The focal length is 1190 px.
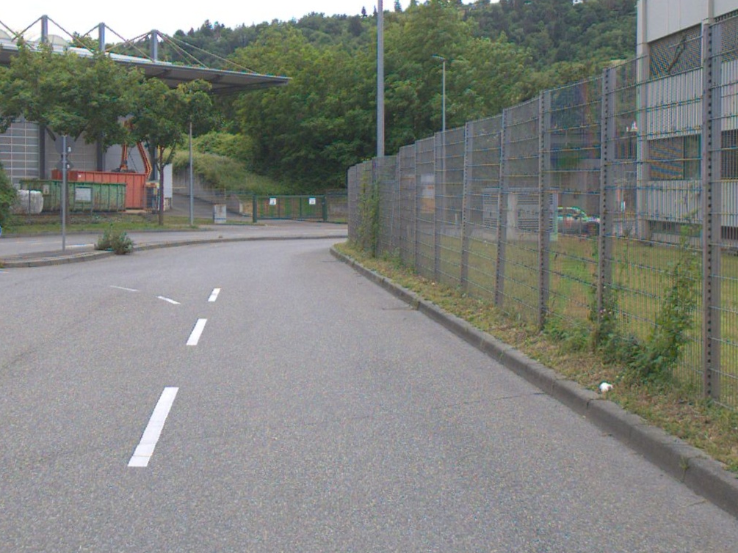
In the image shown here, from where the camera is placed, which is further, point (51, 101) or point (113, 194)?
point (113, 194)

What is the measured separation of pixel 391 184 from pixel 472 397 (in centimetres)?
1945

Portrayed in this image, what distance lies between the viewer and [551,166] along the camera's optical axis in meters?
12.7

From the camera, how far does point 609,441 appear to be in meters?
8.07

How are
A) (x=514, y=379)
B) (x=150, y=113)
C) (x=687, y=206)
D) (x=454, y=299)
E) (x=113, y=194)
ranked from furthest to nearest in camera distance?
(x=113, y=194) → (x=150, y=113) → (x=454, y=299) → (x=514, y=379) → (x=687, y=206)

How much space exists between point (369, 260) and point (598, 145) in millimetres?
17446

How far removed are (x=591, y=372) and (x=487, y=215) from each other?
678 centimetres

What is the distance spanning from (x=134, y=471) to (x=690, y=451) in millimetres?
3206

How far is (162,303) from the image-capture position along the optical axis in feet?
57.9

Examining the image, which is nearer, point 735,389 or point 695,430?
point 695,430

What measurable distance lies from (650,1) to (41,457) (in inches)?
1899

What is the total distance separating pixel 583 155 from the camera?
37.7ft

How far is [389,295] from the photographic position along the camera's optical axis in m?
20.2

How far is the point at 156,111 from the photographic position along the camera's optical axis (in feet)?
212

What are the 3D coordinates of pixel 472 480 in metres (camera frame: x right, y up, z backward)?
(0.58, -1.10, -6.85)

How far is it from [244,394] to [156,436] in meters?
1.93

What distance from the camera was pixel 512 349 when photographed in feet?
39.0

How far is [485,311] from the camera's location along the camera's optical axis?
15074 mm

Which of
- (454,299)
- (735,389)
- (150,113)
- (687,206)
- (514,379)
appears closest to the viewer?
(735,389)

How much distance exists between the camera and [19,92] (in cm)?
5570

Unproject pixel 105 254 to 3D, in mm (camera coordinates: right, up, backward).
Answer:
(-7465, 585, -33209)

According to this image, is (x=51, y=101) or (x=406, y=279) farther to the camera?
(x=51, y=101)

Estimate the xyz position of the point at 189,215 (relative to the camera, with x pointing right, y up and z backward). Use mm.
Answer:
(-11391, 3664, -74525)
